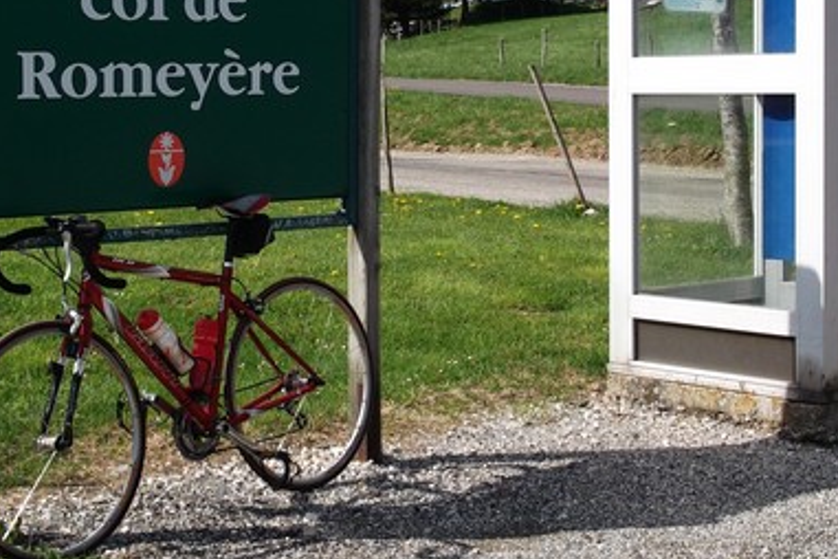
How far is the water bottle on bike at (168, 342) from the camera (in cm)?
577.0
